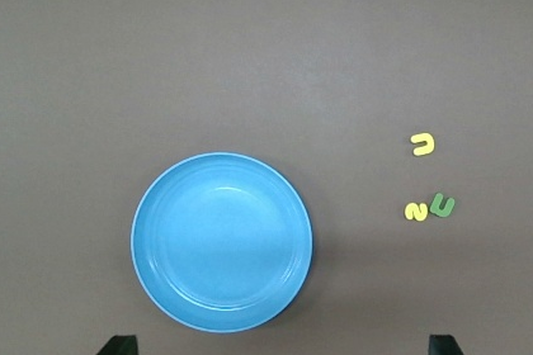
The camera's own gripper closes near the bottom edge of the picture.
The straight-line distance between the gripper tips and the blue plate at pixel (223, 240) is 16 in.
